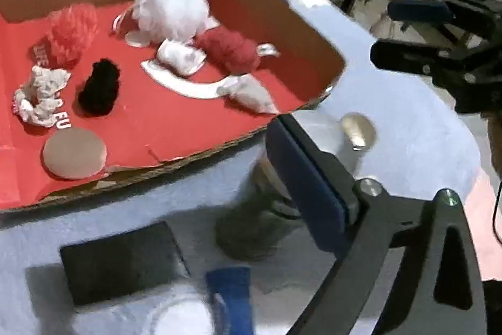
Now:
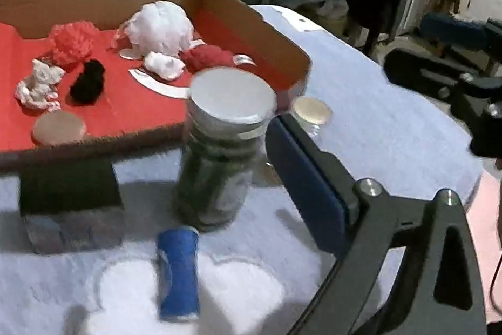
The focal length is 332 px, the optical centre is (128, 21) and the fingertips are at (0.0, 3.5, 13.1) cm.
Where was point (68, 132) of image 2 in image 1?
[88, 160]
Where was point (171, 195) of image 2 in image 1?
[213, 226]
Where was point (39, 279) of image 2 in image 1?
out of view
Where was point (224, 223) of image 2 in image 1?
[274, 252]
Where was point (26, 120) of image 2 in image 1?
[31, 142]
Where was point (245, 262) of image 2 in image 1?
[294, 287]
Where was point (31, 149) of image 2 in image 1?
[47, 187]
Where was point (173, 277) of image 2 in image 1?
[230, 319]
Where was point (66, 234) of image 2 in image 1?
[111, 289]
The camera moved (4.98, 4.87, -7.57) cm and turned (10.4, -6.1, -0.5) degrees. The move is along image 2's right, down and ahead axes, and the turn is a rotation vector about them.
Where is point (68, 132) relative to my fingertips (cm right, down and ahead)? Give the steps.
Same point in image 1: (88, 160)
Lens distortion: small
Corrected for the turn = (88, 160) rotated by (-10.4, 6.1, 0.5) degrees = (120, 236)
Shift in y = 236 - 132 = 104 px
Pixels from centre = 236 - 21 = 215 px
Depth = (focal length × move down - pixels from centre × move ahead) / shift = (332 × 4.87 - 215 × (-7.57)) / 104 = (1616.84 - (-1627.55)) / 104 = 3244.39 / 104 = 31.2 cm
Right of the camera ≈ -5.9 cm
Down from the camera ≈ 11.0 cm
Offset = (right, down, depth) - fingertips = (-5.9, 11.0, 31.2) - (0.0, 3.5, 13.1) = (-5.9, 7.5, 18.1) cm
If I closed now, would that point be between the fingertips? no
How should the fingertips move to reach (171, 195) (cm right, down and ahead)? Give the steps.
Same point in image 1: (213, 226)
Lens distortion: too large to triangulate
Depth ≈ 25.7 cm
Right of the camera ≈ 3.7 cm
Down from the camera ≈ 15.0 cm
Offset = (right, down, depth) - fingertips = (3.7, 15.0, 25.7) - (0.0, 3.5, 13.1) = (3.7, 11.5, 12.6) cm
If I closed now, would that point be between the fingertips? no
